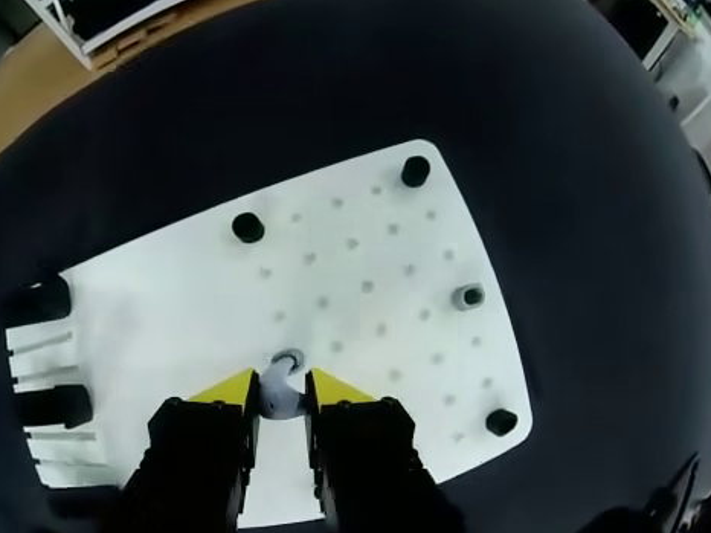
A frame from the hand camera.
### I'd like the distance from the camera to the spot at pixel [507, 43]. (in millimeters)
186mm

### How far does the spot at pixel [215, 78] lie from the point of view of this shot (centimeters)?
16.9cm

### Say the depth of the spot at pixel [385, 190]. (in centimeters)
14.9cm

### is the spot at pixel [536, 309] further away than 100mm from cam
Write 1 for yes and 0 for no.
1

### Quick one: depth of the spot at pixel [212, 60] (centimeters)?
17.3cm

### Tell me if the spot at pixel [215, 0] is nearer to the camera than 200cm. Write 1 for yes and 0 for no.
1

